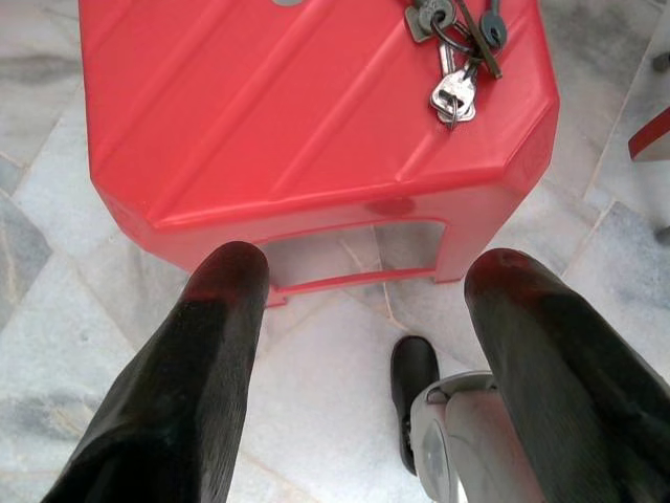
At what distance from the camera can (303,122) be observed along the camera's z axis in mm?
238

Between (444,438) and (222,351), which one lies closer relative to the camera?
(222,351)

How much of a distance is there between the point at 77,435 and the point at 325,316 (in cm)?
43.5

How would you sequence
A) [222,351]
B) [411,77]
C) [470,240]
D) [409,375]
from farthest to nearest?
[409,375] > [470,240] > [411,77] > [222,351]

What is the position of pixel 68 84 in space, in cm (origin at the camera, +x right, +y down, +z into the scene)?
(-48.5, -29.7, 76.0)

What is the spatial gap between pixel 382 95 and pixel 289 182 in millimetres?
70

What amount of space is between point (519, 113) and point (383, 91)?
0.074 meters

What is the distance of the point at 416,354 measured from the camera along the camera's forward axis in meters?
0.620

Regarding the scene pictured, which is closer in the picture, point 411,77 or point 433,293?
point 411,77

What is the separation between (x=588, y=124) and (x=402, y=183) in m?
0.583

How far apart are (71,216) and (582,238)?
0.826 m

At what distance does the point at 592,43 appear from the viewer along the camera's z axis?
2.224ft

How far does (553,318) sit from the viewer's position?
0.234ft

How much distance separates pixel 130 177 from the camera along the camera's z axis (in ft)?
0.807

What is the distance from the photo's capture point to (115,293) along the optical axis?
2.275 feet

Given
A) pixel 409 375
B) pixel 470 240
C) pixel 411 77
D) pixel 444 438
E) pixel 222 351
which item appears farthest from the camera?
pixel 409 375

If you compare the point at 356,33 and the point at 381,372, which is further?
the point at 381,372

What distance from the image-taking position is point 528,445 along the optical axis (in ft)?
0.257

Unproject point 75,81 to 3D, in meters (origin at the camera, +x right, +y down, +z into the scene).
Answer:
(-0.471, -0.302, 0.759)

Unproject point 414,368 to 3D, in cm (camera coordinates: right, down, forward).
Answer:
(10.6, 16.9, 61.1)

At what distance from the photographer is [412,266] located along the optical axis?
25.72 inches

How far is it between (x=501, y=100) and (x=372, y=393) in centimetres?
50.4

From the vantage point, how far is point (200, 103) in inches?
9.69
